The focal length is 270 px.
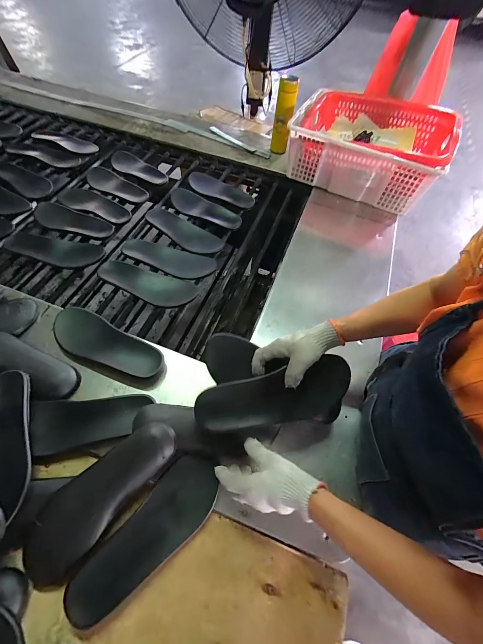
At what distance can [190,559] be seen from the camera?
42.2cm

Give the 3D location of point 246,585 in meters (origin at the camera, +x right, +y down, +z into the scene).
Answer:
(0.008, 0.403, 0.413)

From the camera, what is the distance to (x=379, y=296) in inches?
29.75

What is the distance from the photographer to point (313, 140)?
2.654ft

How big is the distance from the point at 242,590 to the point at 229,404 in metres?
0.274

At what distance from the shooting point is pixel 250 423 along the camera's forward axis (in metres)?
0.451

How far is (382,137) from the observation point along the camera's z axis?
0.950m

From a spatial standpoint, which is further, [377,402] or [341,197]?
[341,197]

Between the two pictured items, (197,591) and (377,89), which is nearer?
(197,591)

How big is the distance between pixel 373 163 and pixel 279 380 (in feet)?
2.374

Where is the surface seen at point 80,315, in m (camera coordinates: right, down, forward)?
(-0.367, -0.014, 0.614)

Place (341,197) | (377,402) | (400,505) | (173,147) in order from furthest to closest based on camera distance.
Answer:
1. (173,147)
2. (341,197)
3. (377,402)
4. (400,505)

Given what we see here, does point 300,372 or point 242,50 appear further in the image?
point 242,50

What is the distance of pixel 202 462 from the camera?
48.2 centimetres

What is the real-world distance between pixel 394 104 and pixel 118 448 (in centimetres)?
126.5

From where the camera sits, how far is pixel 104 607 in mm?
365

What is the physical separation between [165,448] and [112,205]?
0.769 m

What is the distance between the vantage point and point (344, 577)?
0.423 meters

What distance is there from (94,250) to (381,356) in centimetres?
82.7

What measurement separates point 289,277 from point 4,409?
670 millimetres

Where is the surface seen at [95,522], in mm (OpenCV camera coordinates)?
(-225, 309, 414)

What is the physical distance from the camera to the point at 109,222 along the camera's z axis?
818 mm

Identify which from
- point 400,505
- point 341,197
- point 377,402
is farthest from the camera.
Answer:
point 341,197
